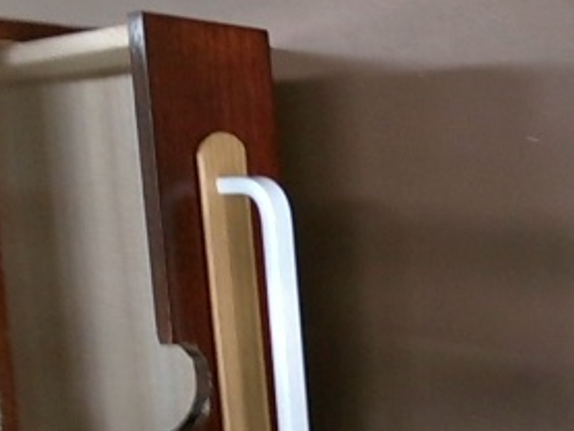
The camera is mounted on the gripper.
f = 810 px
Estimate the true distance between the point at [382, 374] and the point at [274, 318]. Roughly is fine.
Answer: 6 inches.
Estimate the true distance between the point at [284, 423] and the point at [59, 405]. Roughly is fine.
Answer: 5 inches.
Estimate the true distance between the point at [463, 54] and the point at [322, 92]. Roughly is fine.
Answer: 4 inches.
which is nearer, the point at [322, 92] or the point at [59, 405]
Answer: The point at [59, 405].
What's the camera depth reading for the point at [71, 378]? Roughly is fine.
Answer: 18 inches.
